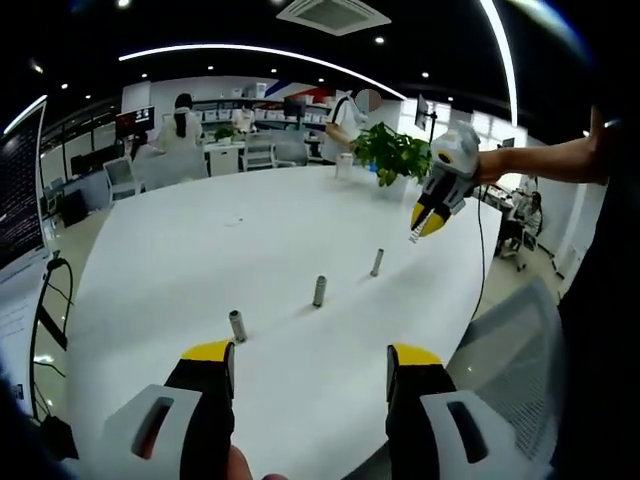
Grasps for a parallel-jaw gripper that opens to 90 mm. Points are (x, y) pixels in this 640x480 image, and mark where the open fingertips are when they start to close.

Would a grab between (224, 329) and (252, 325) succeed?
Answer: Yes

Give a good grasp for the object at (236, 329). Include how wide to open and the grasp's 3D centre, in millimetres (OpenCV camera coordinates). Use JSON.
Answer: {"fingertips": [[227, 326], [250, 330]], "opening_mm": 32, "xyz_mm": [-99, 103, 249]}

